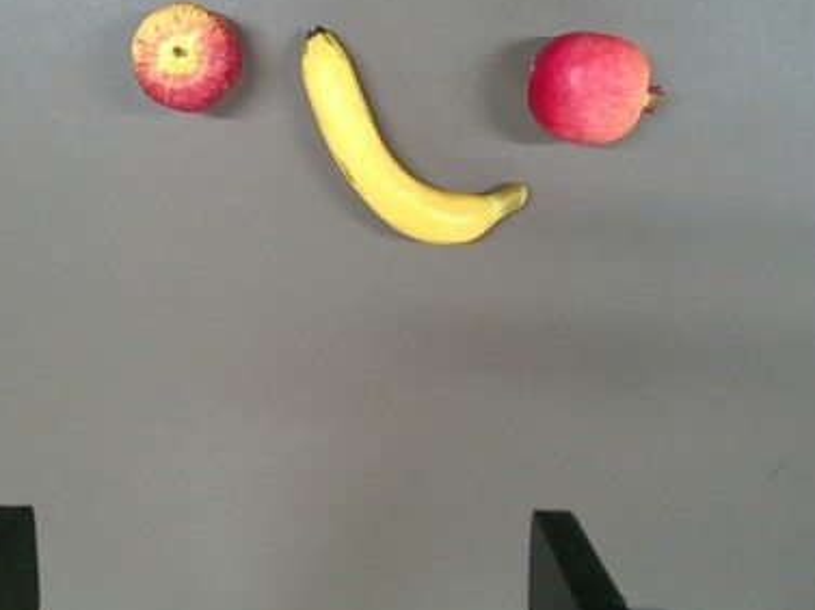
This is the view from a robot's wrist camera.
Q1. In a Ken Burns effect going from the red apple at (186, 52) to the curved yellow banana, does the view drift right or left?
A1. right

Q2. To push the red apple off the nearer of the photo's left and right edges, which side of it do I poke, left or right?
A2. right

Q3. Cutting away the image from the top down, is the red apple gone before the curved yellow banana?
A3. yes

